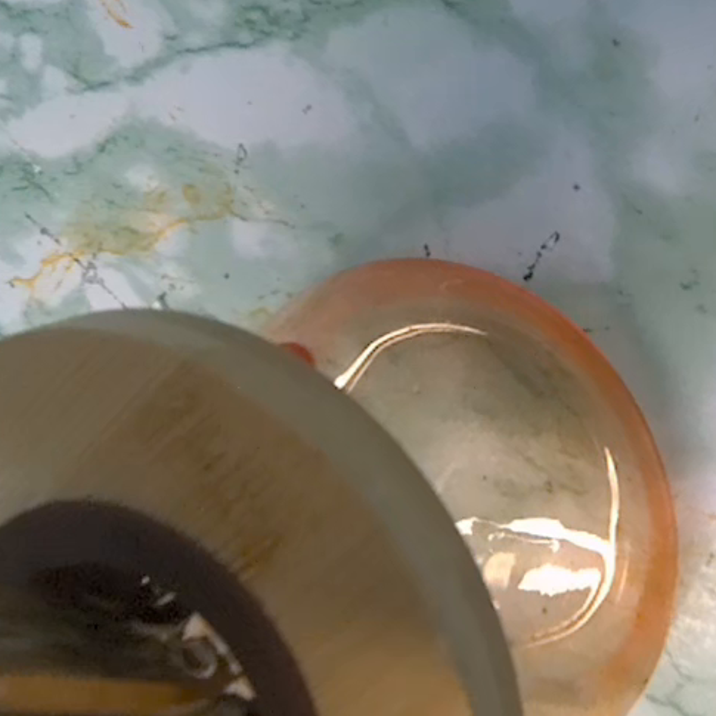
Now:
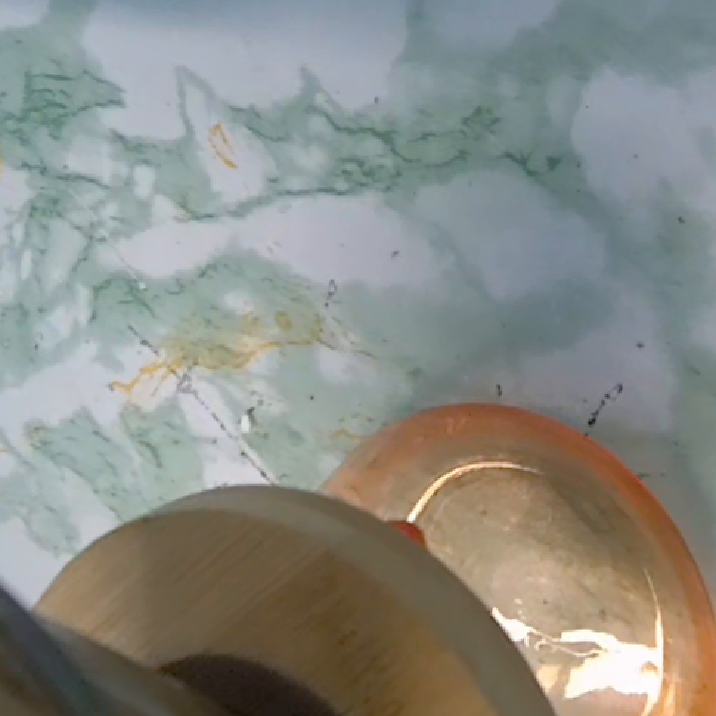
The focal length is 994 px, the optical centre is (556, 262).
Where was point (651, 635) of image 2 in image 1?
[601, 505]
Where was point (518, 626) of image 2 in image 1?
[450, 495]
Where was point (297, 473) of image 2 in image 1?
hidden
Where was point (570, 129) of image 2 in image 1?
out of view
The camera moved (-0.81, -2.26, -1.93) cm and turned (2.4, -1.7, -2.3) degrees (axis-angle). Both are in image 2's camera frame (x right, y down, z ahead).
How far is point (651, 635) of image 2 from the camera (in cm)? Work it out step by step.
Match in image 1: (601, 505)
Lens distortion: small, but non-square pixels can throw off triangulation
Depth ≈ 22.1 cm
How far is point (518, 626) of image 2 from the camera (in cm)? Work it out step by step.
Match in image 1: (450, 495)
Lens distortion: small, but non-square pixels can throw off triangulation
Depth ≈ 23.5 cm
